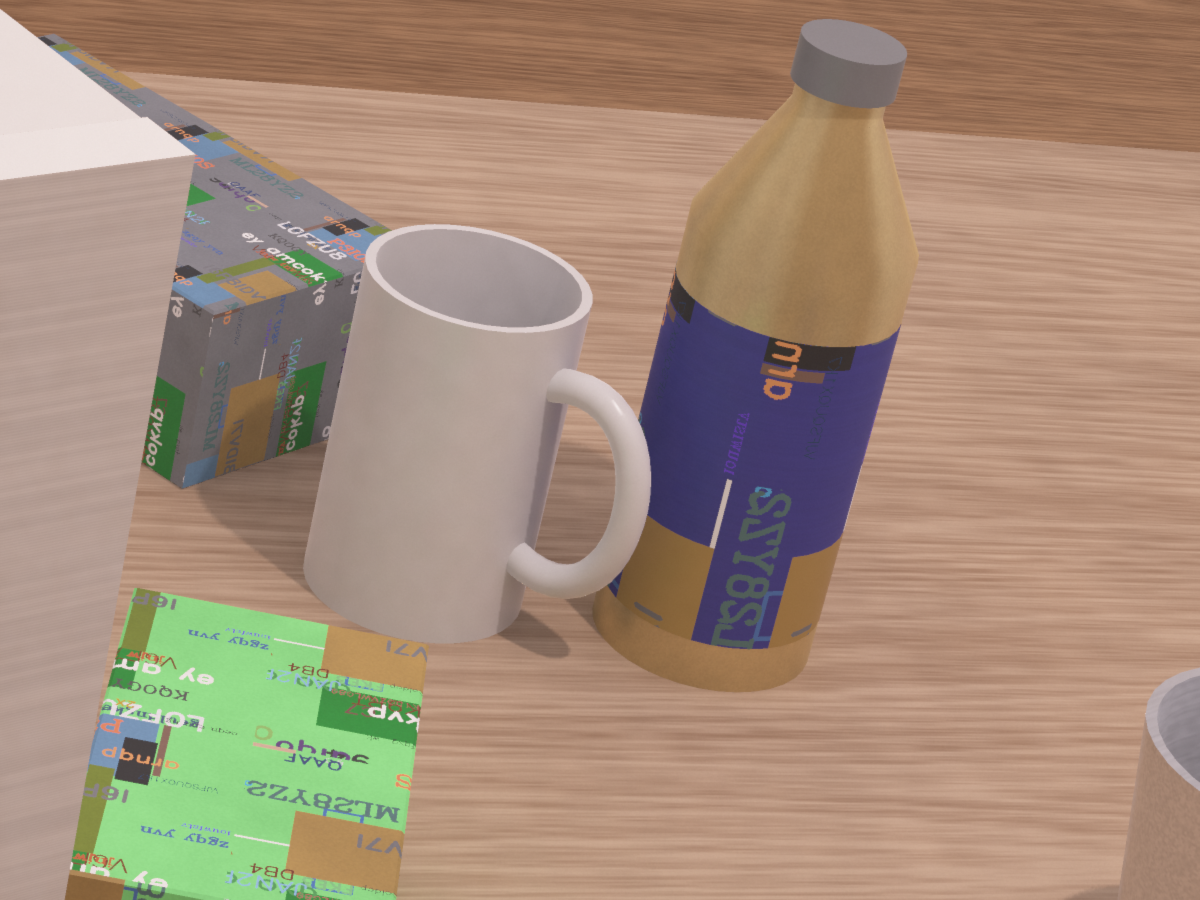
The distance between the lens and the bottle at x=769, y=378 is one thousand forty-nine millimetres.
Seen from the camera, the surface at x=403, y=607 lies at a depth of one thousand eighty-one millimetres.
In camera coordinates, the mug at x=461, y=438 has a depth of one thousand fifty-five millimetres.
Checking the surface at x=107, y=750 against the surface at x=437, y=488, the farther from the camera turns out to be the surface at x=437, y=488.
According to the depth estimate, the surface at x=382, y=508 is one thousand sixty-nine millimetres from the camera.
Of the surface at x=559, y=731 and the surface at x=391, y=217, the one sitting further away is the surface at x=391, y=217.
